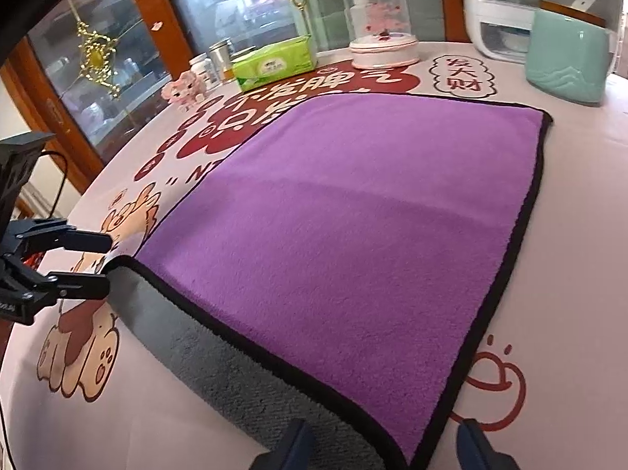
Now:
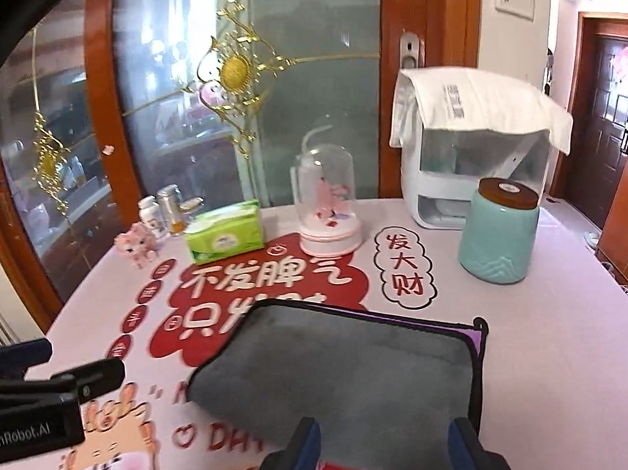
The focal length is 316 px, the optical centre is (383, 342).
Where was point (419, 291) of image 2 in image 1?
[476, 89]
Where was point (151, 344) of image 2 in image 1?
[181, 150]
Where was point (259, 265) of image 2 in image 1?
[305, 80]
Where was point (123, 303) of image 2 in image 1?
[164, 137]
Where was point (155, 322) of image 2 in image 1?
[190, 136]
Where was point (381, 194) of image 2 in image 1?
[447, 40]
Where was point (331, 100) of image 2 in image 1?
out of view
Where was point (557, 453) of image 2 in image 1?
out of view
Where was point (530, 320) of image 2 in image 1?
[606, 132]
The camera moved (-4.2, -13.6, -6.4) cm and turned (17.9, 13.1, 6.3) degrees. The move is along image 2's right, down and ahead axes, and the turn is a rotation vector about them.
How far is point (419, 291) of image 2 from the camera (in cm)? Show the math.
Match in image 1: (476, 89)
Lens distortion: too large to triangulate
Depth ≈ 43.1 cm
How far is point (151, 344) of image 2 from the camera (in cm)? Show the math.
Match in image 1: (181, 150)
Lens distortion: too large to triangulate
Depth ≈ 36.2 cm
